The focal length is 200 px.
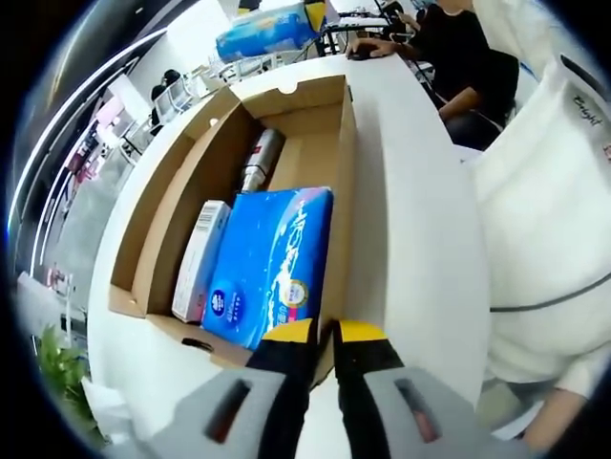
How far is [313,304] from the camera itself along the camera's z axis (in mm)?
131

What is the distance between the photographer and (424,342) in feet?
0.461

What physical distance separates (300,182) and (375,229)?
0.362ft

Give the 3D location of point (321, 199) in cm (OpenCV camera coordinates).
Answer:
(0.1, -2.7, 15.9)

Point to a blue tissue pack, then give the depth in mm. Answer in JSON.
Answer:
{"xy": [273, 263], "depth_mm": 141}

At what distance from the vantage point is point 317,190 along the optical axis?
16.2cm

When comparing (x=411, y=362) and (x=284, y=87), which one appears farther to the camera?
(x=284, y=87)

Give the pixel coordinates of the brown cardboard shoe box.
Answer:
(339, 172)

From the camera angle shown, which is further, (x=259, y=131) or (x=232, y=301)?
(x=259, y=131)

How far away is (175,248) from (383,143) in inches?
10.90

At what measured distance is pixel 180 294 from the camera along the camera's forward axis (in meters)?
0.145

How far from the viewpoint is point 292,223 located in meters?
0.152

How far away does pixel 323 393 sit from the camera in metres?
0.142

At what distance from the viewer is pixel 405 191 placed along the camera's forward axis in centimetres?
20.8

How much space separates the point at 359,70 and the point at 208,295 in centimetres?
55.4

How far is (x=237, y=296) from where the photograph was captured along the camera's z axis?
136mm

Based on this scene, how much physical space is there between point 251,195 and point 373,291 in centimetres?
14.3

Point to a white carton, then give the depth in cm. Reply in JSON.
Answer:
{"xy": [198, 258], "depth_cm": 15.5}

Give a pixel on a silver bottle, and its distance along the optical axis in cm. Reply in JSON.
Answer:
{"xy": [260, 159], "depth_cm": 24.5}

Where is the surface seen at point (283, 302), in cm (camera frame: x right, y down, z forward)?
(-2.5, 4.6, 12.7)

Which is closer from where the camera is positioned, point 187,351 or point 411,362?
point 411,362
